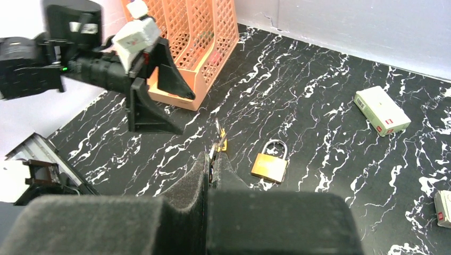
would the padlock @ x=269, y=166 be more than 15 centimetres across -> No.
